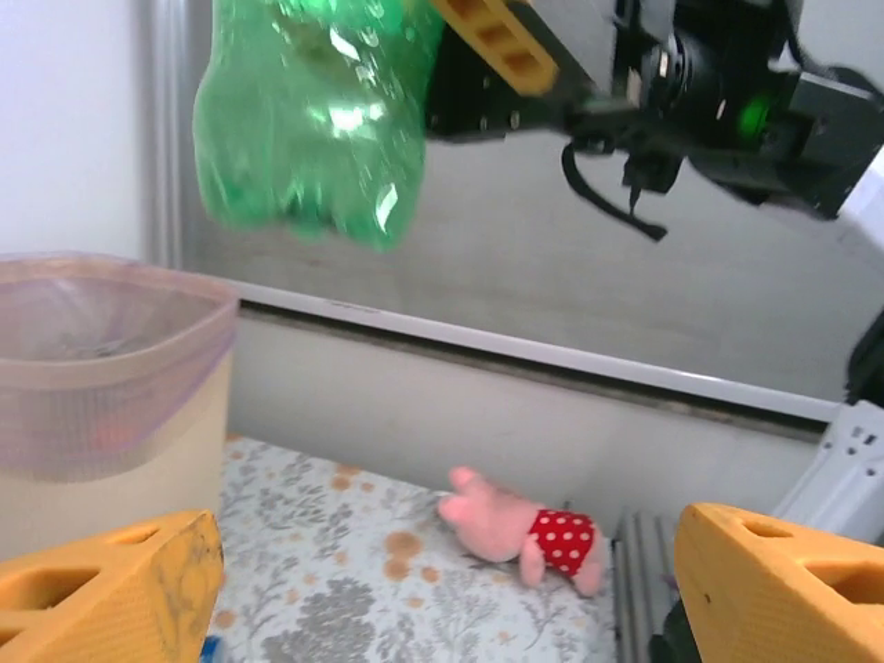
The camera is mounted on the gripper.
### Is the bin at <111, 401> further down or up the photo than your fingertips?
The bin at <111, 401> is further up in the photo.

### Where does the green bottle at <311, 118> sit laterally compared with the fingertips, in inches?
Just about 1.2in to the left.

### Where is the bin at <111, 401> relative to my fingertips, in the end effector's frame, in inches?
The fingertips will meet the bin at <111, 401> after a gripper-frame move of 9.3in to the left, 5.4in down and 10.0in forward.

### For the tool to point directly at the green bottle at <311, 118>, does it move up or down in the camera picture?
Shift up, then it points at the green bottle at <311, 118>.

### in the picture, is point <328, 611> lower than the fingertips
Yes.

